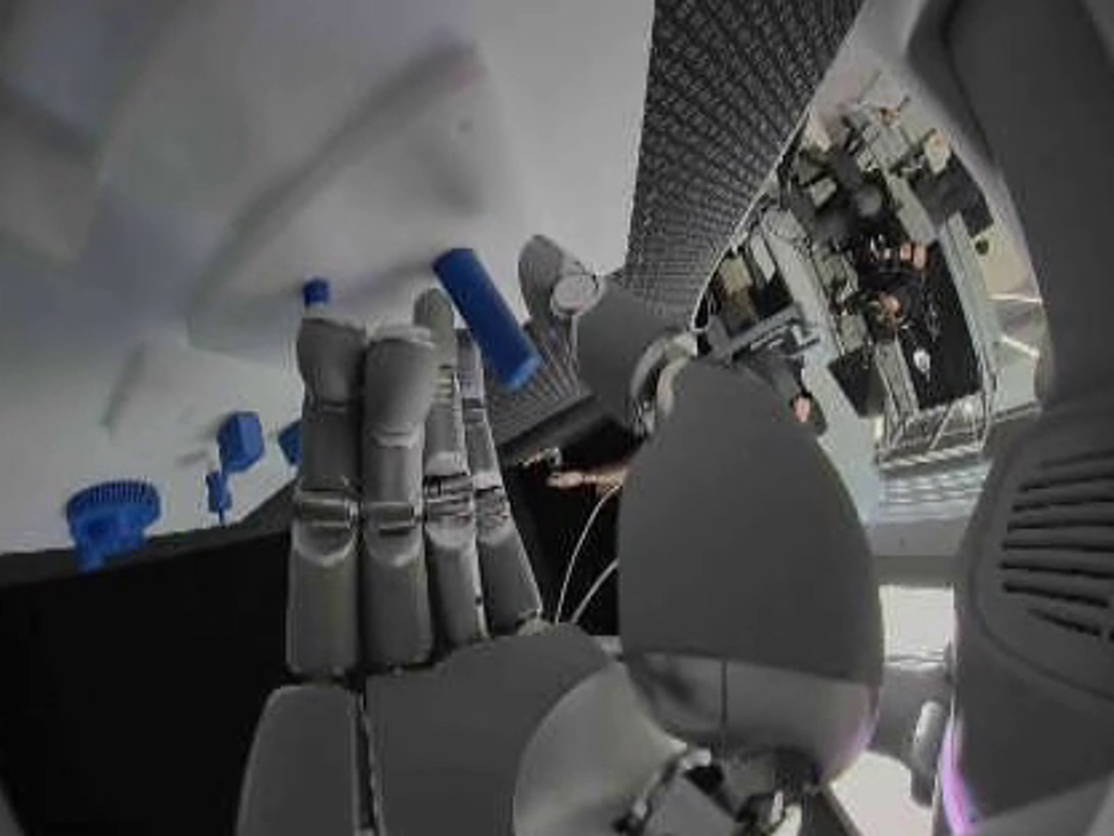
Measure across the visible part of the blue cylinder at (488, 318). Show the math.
Actual size ≈ 4.7 cm
Edges: (448, 251), (526, 381)
Size in pixels = √((526 − 448)² + (381 − 251)²) = 152 px
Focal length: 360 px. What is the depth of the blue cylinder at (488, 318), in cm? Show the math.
Distance = focal length × actual size ÷ size in pixels = 360 × 4.7 ÷ 152 = 11.1 cm
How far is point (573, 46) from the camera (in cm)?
7.5
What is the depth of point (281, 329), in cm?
10.4
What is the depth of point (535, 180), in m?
0.12
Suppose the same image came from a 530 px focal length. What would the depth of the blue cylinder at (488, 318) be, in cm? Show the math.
Distance = focal length × actual size ÷ size in pixels = 530 × 4.7 ÷ 152 = 16.4 cm
